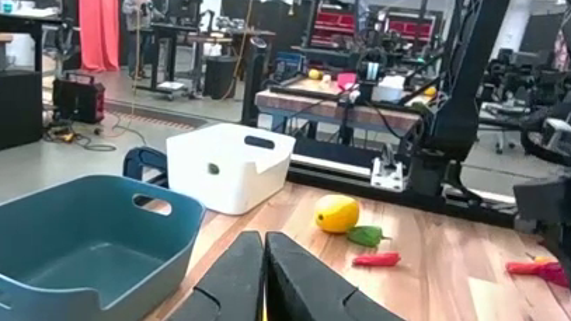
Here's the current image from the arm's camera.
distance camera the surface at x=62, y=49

Roughly 170 inches.

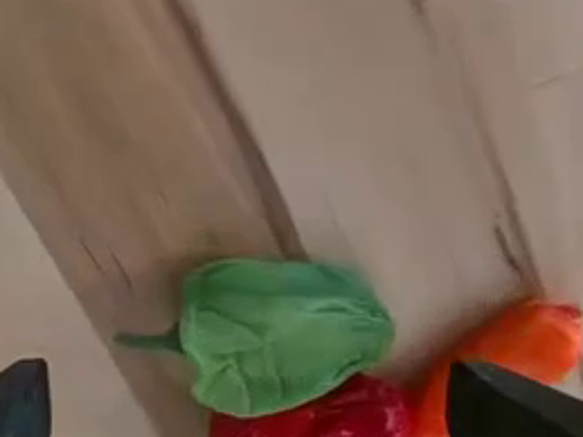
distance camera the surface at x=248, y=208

Roughly 5 inches.

